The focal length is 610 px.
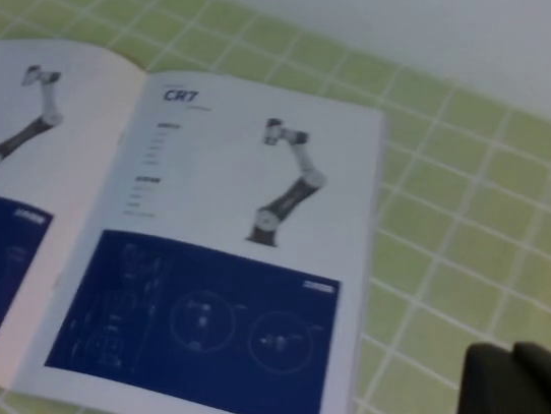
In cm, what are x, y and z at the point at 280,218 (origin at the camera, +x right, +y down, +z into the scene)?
(0.3, 0.8, 46.3)

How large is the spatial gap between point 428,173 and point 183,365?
241mm

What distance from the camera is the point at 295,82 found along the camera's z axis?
0.549 metres

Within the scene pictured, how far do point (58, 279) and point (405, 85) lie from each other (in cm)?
32.8

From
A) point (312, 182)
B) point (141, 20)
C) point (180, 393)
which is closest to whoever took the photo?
point (180, 393)

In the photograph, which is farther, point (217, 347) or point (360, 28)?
point (360, 28)

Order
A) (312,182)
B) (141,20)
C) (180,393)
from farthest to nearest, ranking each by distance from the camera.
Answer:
(141,20)
(312,182)
(180,393)

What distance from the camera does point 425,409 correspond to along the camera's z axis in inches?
15.03

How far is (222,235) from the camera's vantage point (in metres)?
0.454

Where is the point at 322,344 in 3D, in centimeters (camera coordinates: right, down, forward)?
(3.1, 9.0, 40.2)

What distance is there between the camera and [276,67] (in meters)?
0.560

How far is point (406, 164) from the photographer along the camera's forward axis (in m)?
0.495

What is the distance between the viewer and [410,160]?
49.7cm

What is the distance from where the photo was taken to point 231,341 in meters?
0.401

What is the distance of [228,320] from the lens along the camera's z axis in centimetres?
40.9

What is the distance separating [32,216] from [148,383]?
0.166 m

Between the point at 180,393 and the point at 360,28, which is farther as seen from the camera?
the point at 360,28

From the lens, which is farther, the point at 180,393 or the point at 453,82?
the point at 453,82

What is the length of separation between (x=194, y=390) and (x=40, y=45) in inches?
14.36

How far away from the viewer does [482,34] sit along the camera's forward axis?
49.9 cm

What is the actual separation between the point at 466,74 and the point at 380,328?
0.245m

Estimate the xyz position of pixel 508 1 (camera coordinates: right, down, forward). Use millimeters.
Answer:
(172, -152, 468)

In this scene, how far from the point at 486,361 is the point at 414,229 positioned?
36.0 cm
